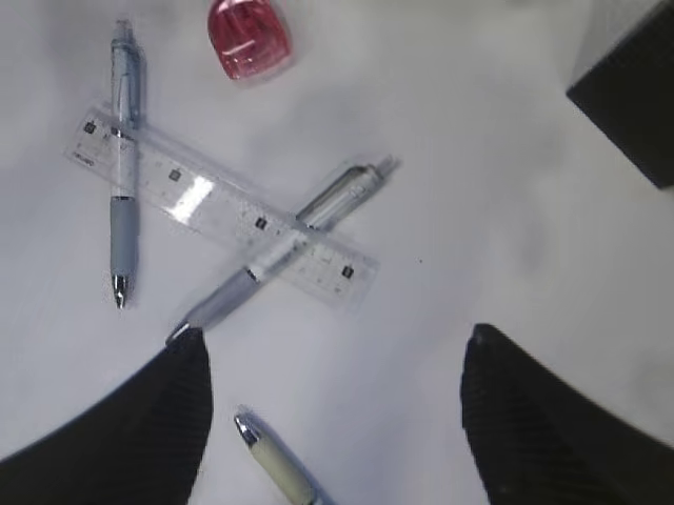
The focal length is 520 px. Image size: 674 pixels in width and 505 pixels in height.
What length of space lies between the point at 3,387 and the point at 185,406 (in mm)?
225

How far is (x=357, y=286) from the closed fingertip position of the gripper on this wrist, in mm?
152

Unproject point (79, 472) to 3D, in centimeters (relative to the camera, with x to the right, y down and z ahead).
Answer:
(-3.3, 3.0, 6.6)

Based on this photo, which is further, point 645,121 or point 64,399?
point 64,399

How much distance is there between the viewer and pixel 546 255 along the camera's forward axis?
0.27m

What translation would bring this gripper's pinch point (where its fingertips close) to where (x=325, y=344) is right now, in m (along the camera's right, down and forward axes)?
(-0.006, 0.033, 0.148)

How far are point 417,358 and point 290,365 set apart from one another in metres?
0.07

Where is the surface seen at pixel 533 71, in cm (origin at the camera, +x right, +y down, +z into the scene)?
(10.6, -8.8, 28.3)

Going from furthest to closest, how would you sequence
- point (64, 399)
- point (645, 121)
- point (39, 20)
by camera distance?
1. point (39, 20)
2. point (64, 399)
3. point (645, 121)

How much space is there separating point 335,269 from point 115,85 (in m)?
0.15

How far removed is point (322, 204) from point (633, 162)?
167 mm

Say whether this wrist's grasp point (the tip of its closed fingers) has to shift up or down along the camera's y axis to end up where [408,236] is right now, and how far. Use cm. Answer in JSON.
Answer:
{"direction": "up", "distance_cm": 2.3}

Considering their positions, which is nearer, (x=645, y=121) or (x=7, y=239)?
(x=645, y=121)

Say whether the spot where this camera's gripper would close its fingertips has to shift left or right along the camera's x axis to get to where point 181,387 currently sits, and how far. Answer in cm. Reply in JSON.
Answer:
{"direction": "left", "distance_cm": 2.8}

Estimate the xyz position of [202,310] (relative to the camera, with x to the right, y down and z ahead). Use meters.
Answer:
(-0.069, 0.040, 0.263)

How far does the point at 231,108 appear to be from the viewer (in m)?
0.28

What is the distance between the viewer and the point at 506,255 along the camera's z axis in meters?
0.27

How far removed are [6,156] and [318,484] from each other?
23.9cm

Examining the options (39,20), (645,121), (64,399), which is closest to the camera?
(645,121)

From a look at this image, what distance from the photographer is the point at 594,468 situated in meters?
0.07

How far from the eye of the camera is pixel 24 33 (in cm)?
28.8

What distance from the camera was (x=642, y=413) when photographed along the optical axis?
26.4 cm

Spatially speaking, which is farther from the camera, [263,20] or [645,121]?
[263,20]

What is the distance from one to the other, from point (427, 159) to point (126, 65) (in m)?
0.17

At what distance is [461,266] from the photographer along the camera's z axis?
27.3cm

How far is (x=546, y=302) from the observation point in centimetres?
27.0

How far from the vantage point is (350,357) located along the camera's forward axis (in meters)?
0.27
